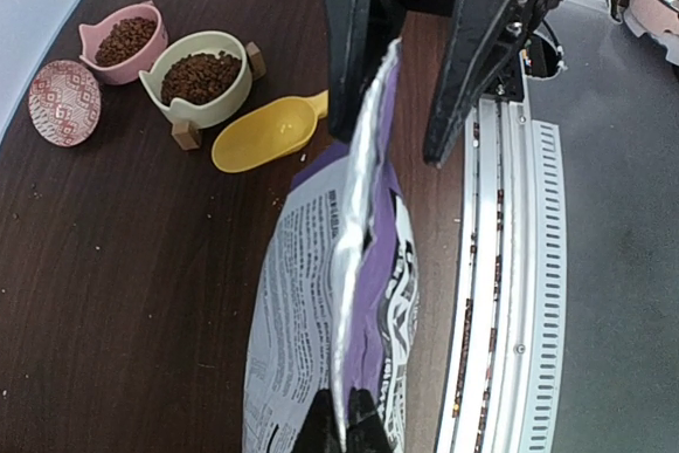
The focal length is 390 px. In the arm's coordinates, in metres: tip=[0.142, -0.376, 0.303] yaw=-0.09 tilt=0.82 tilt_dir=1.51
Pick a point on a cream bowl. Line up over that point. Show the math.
Cream bowl: at (201, 79)
Spot straight below the gripper: (354, 373)
Offset right in the image ≈ -0.176 m
Offset up in the image ≈ 0.315 m
Image right, in the arm's axes = (cos(yaw), sin(yaw)) = (cos(-0.09), sin(-0.09)) = (0.996, -0.090)
Image up, in the arm's axes = (-sin(yaw), cos(yaw)) = (0.090, 0.996)
Move = offset right × image right + offset up × image up = -0.176 × (0.996, -0.090) + 0.315 × (0.090, 0.996) = (-0.147, 0.330) m
New position = tip + move = (0.142, -0.376) + (-0.147, 0.330) = (-0.005, -0.046) m
Length of the move = √((-0.147)² + 0.330²) = 0.361 m
Already lined up (within 0.02 m)? 0.361 ≥ 0.02, so no
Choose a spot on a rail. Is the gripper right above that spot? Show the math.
Rail: at (504, 299)
Spot straight below the gripper: (354, 373)
Offset right in the image ≈ 0.157 m
Offset up in the image ≈ 0.068 m
Image right, in the arm's axes = (cos(yaw), sin(yaw)) = (cos(-0.09), sin(-0.09)) = (0.996, -0.090)
Image up, in the arm's axes = (-sin(yaw), cos(yaw)) = (0.090, 0.996)
Move = offset right × image right + offset up × image up = 0.157 × (0.996, -0.090) + 0.068 × (0.090, 0.996) = (0.162, 0.054) m
New position = tip + move = (0.142, -0.376) + (0.162, 0.054) = (0.304, -0.322) m
Length of the move = √(0.162² + 0.054²) = 0.171 m
Lined up (within 0.02 m)? 0.171 ≥ 0.02, so no
